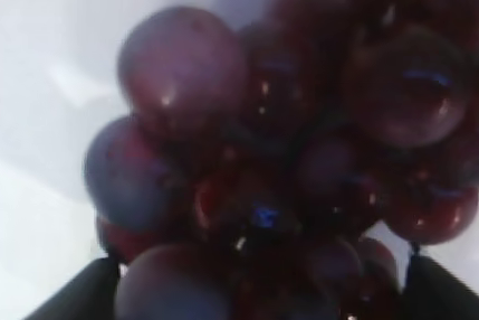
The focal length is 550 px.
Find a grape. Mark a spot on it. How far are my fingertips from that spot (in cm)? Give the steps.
Where the fingertips would meet: pixel (262, 296), depth ≈ 12.0 cm
Grape: pixel (180, 64), depth ≈ 6.8 cm
Ahead = object depth - fingertip depth = 6.8 - 12.0 = -5.2 cm
Right of the fingertips ≈ -1.1 cm
Down from the fingertips ≈ -4.3 cm
Straight-line distance = sqrt(ahead^2 + right^2 + down^2) = sqrt((-5.2)^2 + (-1.1)^2 + (-4.3)^2) = 6.8 cm
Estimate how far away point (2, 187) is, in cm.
13.5
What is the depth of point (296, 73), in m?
0.08
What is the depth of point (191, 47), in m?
0.07
